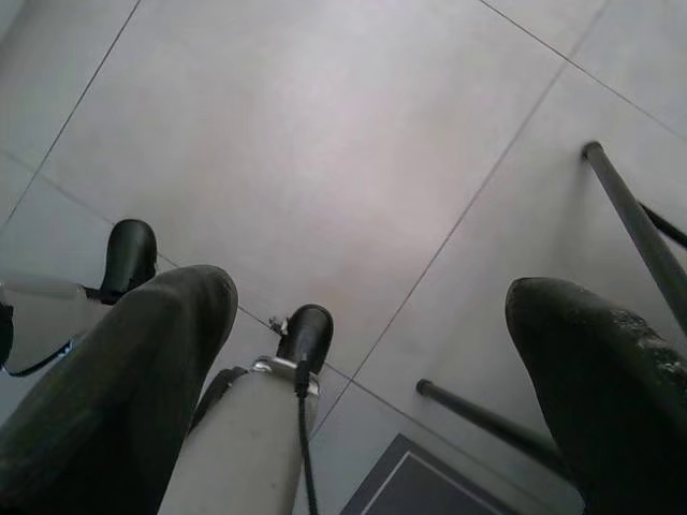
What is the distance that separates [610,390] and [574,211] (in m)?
0.646

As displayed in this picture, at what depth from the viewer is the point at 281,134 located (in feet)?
2.059

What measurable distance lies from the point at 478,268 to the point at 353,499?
0.410m

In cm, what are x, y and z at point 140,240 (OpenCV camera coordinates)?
(-29.3, -1.7, 62.5)

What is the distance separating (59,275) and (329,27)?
54.2 cm

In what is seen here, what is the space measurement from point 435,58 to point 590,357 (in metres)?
0.625

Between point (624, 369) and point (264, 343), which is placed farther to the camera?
point (264, 343)

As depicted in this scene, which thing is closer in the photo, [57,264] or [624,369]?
[624,369]

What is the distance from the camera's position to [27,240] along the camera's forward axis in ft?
2.145

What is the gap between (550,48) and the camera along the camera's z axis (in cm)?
61.8

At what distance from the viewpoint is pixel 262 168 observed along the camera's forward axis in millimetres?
633

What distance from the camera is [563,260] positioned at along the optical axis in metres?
0.641

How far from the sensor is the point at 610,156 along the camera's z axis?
63.1cm

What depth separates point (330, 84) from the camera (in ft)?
2.034

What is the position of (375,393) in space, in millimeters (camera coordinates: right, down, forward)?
(48, 216, 665)

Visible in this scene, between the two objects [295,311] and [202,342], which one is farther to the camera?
[295,311]

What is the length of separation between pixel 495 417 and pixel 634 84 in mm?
516

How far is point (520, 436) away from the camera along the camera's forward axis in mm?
398

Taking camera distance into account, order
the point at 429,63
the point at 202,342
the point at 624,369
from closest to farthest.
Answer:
the point at 624,369 → the point at 202,342 → the point at 429,63

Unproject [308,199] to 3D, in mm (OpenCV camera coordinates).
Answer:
(-51, -78, 636)

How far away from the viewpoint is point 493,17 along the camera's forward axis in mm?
612

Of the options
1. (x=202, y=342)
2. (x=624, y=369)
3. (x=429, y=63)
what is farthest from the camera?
(x=429, y=63)
